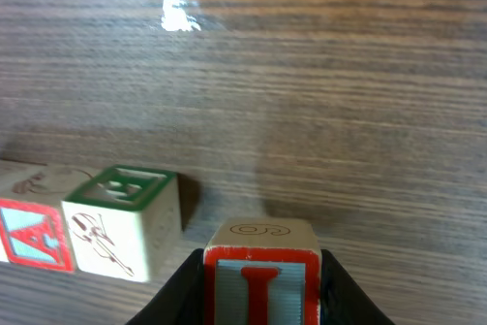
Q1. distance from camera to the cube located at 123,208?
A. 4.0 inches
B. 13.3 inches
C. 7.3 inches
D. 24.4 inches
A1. A.

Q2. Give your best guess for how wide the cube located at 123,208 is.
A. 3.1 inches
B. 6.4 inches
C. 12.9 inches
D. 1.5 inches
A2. D.

